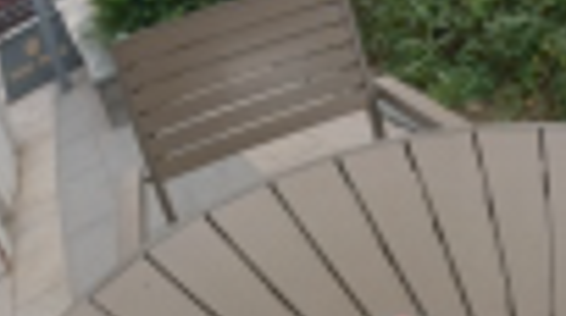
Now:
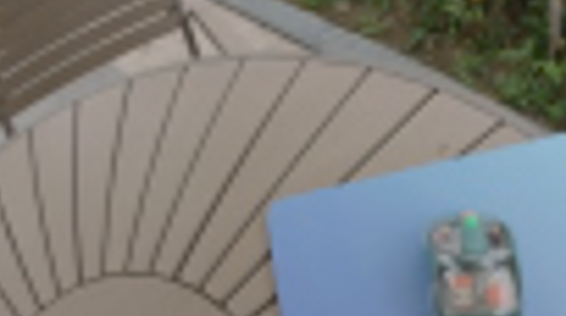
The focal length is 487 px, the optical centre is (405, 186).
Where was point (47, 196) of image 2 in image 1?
[340, 257]
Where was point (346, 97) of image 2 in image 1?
out of view
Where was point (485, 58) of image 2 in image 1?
out of view
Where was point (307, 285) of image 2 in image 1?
out of view
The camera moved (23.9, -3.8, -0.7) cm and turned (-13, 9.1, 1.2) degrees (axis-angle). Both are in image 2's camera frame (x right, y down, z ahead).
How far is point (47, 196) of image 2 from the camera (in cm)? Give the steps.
Match in image 1: (340, 257)
Lens distortion: too large to triangulate
Depth by eye ≈ 37.9 cm
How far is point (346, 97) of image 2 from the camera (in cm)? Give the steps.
Match in image 1: out of view, so can't triangulate
Depth by eye ≈ 45.4 cm
